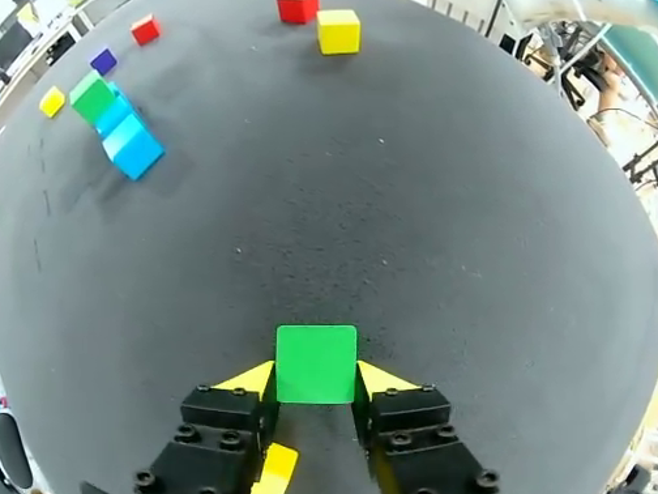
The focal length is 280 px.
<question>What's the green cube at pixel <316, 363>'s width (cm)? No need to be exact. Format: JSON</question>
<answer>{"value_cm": 3}</answer>
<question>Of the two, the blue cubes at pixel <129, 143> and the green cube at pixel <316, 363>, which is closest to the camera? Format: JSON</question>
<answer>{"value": "green cube"}</answer>
